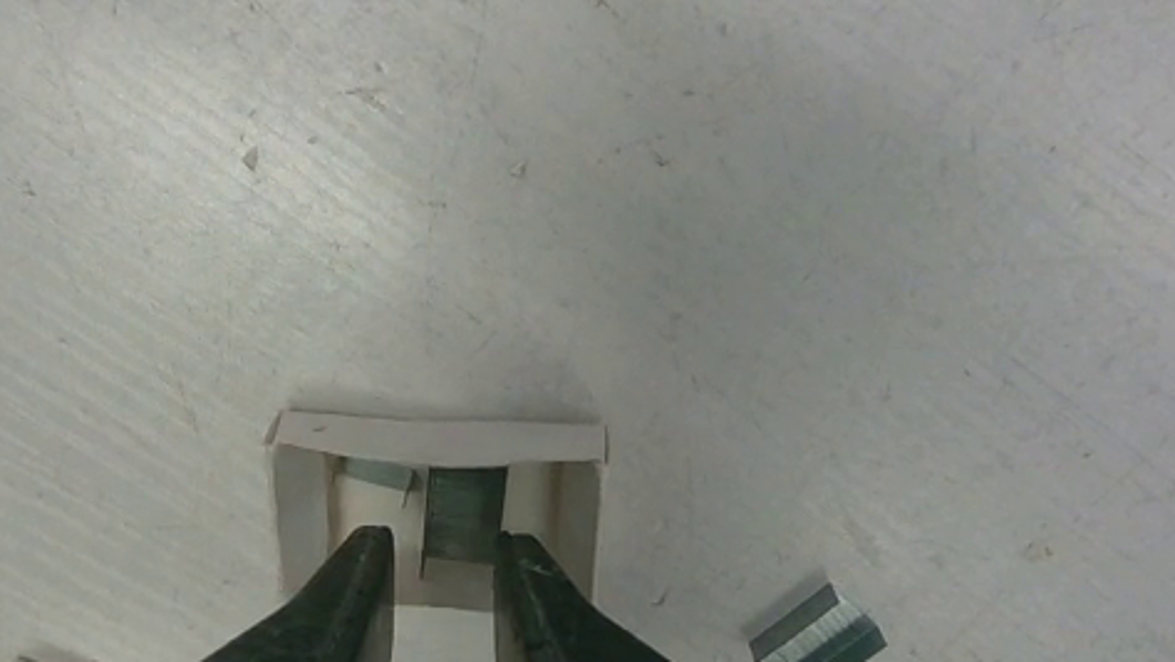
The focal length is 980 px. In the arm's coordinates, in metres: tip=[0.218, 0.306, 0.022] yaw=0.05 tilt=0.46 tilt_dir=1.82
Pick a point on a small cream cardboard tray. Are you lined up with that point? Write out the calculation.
Small cream cardboard tray: at (551, 457)
Going straight down, the gripper lands at: (452, 500)
Gap right in the image ≈ 0.016 m
Gap up in the image ≈ 0.010 m
Image right, in the arm's axes = (cos(yaw), sin(yaw)) = (cos(0.05), sin(0.05)) = (0.999, 0.050)
Image up, in the arm's axes = (-sin(yaw), cos(yaw)) = (-0.050, 0.999)
Move = gap right · image right + gap up · image up = 0.016 · (0.999, 0.050) + 0.010 · (-0.050, 0.999) = (0.015, 0.011) m
New position = tip + move = (0.218, 0.306) + (0.015, 0.011) = (0.233, 0.317) m
Length of the move = √(0.015² + 0.011²) = 0.019 m
Lined up (within 0.02 m)? 0.019 < 0.02, so yes
